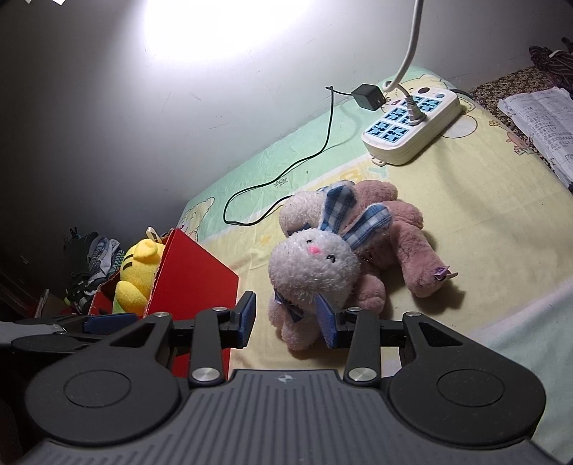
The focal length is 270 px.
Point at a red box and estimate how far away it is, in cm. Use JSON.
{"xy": [192, 283], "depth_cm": 31.9}
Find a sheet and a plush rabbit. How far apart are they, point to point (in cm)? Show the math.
Sheet: at (498, 218), depth ≈ 20.8 cm
Plush rabbit: at (317, 260), depth ≈ 21.3 cm
Difference in the image plane ≈ 19.3 cm
Depth difference = 21.3 − 20.8 = 0.5 cm
Straight-line distance = √(difference in the image plane² + depth difference²) = √(19.3² + 0.5²) = 19.3 cm
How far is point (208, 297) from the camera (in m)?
0.34
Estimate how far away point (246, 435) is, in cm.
3.8
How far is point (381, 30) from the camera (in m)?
0.45
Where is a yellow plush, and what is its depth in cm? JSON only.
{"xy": [142, 260], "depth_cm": 27.9}
